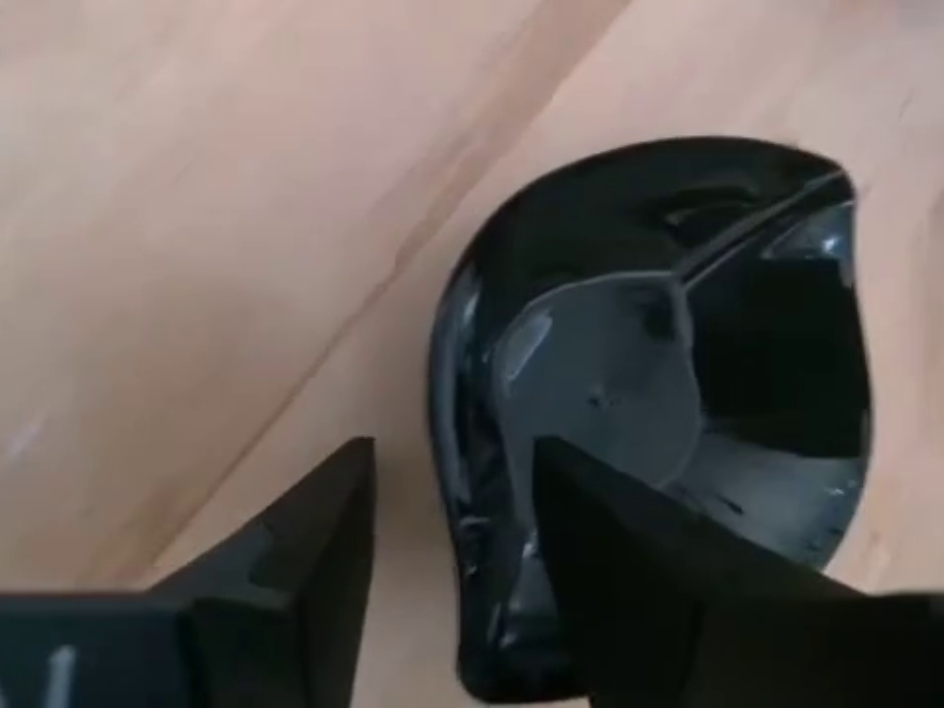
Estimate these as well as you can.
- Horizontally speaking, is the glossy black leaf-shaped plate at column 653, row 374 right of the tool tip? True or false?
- true
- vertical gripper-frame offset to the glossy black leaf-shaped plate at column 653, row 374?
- 0.019 metres up
